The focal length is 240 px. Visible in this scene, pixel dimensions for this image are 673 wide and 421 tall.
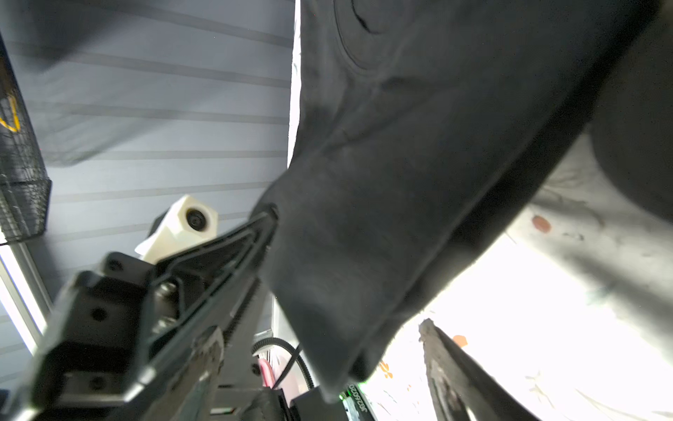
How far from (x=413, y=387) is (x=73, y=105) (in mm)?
477

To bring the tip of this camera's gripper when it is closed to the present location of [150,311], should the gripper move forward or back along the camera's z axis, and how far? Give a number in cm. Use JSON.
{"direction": "forward", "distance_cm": 2.0}

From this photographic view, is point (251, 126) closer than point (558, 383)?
No

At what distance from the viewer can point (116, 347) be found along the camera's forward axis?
101 mm

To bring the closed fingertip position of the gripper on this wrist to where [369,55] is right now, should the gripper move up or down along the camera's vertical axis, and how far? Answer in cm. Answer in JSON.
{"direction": "up", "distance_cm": 15.4}

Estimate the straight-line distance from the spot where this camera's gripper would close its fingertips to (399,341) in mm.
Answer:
145

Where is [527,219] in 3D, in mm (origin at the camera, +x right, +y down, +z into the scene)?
(101, 7, 117)

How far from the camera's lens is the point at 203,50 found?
33.0 centimetres

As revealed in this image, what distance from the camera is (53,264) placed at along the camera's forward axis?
349mm

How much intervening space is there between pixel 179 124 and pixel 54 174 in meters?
0.17

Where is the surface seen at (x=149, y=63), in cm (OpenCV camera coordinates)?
(-22.9, -17.5, 31.1)

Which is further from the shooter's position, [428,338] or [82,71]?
[82,71]

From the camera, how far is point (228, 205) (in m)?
0.44

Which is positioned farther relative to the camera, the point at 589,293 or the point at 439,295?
the point at 439,295

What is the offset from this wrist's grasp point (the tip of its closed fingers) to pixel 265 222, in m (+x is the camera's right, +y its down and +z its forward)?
(-0.032, -0.041, 0.037)

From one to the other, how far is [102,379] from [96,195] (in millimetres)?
355

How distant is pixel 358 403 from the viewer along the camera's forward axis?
10.32 inches

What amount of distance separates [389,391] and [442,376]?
0.18 metres

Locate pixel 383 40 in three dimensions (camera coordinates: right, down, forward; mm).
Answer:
(40, -103, 158)

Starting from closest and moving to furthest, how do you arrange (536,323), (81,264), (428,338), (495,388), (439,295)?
(495,388) < (428,338) < (536,323) < (439,295) < (81,264)

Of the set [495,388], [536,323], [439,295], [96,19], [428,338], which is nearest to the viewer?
[495,388]

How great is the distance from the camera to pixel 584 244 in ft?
0.33

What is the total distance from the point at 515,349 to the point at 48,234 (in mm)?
537

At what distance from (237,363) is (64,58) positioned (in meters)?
0.39

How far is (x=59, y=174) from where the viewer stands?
0.32 meters

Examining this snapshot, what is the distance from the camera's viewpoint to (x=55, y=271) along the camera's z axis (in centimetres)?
35.4

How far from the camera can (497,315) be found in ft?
0.44
